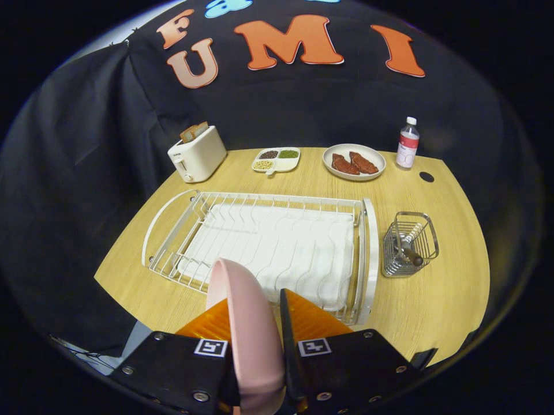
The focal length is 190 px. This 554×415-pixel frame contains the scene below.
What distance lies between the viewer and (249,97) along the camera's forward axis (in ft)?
1.914

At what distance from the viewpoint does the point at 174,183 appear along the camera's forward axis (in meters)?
0.642

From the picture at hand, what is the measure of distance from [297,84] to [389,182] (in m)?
0.460

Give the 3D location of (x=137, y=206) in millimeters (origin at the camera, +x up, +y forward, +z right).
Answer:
(18, 828, -755)

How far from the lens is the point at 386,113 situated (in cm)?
47.7

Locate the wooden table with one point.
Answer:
(442, 294)

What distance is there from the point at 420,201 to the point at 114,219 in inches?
49.29

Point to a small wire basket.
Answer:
[410,244]

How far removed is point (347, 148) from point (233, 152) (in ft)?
1.455

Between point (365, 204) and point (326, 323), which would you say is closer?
point (326, 323)

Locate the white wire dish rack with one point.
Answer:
(264, 242)

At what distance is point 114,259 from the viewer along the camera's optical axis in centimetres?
40.3

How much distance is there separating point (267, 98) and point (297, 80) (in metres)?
0.138

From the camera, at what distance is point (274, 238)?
0.389m

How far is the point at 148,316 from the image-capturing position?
280 millimetres

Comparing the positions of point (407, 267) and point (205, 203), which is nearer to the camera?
point (407, 267)

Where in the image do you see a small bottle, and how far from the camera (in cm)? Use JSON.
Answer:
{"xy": [407, 144], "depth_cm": 41.7}

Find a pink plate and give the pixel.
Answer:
(246,323)

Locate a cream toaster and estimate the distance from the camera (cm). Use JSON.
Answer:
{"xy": [197, 154], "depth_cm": 53.4}

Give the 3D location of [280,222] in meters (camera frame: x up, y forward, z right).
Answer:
(-0.037, 0.413, 0.008)

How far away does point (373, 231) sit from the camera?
220mm

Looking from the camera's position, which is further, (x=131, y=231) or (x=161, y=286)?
(x=131, y=231)

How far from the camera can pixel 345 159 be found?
1.864 ft
